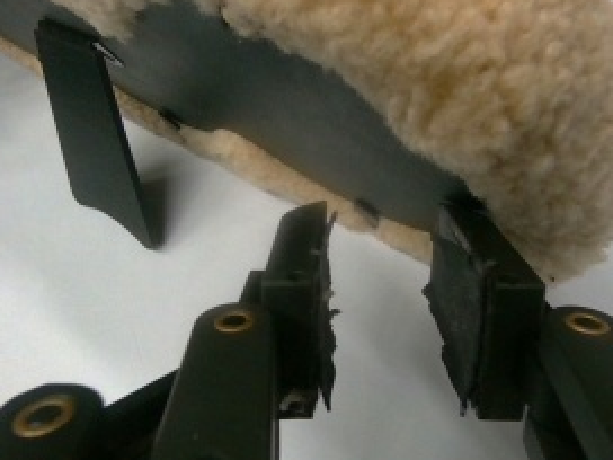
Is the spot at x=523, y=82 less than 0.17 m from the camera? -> Yes
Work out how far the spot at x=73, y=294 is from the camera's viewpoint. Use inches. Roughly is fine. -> 7
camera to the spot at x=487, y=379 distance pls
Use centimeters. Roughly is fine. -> 8
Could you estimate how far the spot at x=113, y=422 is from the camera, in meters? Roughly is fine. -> 0.06
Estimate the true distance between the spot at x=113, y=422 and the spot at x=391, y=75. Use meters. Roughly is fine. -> 0.06
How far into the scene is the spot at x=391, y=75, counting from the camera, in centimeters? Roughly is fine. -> 7
